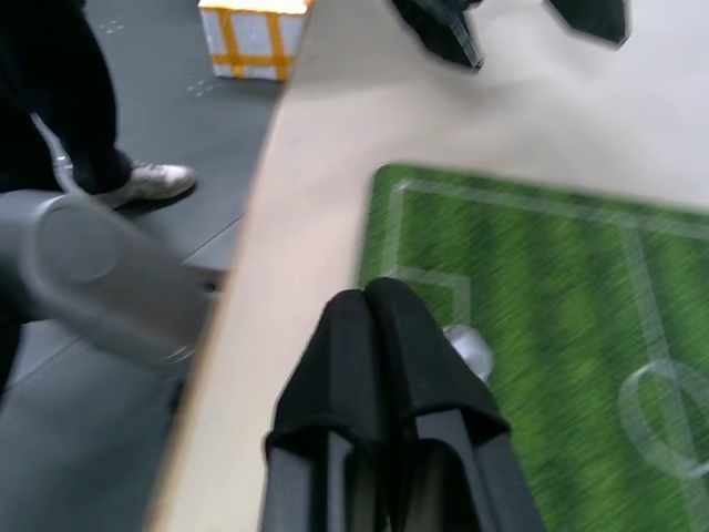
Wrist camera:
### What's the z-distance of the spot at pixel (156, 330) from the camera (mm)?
363 millimetres

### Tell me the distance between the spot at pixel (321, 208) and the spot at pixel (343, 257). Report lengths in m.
0.027 metres

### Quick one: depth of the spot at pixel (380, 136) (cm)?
21.9 centimetres

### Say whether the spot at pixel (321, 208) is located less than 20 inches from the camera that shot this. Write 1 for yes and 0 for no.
1

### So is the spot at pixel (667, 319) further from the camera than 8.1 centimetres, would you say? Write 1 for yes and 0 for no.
1

